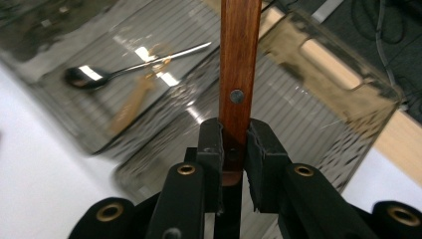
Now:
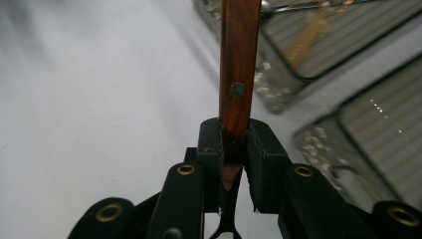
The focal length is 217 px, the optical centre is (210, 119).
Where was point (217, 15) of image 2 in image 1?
[43, 99]
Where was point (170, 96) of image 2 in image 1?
[21, 170]
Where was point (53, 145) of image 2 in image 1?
out of view
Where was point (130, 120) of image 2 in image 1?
out of view
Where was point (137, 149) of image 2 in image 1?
out of view
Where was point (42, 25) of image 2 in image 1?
out of view
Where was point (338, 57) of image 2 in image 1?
[163, 107]
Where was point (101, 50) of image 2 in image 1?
out of view
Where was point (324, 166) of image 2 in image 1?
hidden
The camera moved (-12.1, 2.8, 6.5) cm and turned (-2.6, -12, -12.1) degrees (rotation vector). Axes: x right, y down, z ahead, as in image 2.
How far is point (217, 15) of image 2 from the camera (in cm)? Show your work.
Same point in image 1: (43, 99)
Lens distortion: small
With the camera's turn undone = (43, 99) rotated by (2.6, 12, 12.1) degrees = (112, 66)
Parallax in x = 112 - 217 = -105 px
Pixels from centre = 112 - 210 = -98 px
Depth = (focal length · move right - pixels from centre · move ahead) / parallax = (217 · (-12.1) - (-98) · 6.5) / (-105) = (-2625.7 - (-637)) / (-105) = -1988.7 / (-105) = 18.9 cm
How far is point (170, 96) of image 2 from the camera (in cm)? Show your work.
Same point in image 1: (21, 170)
Lens distortion: small
With the camera's turn undone = (21, 170) rotated by (2.6, 12, 12.1) degrees = (86, 123)
Parallax in x = 86 - 170 = -84 px
Pixels from centre = 86 - 210 = -124 px
Depth = (focal length · move right - pixels from centre · move ahead) / parallax = (217 · (-12.1) - (-124) · 6.5) / (-84) = (-2625.7 - (-806)) / (-84) = -1819.7 / (-84) = 21.7 cm
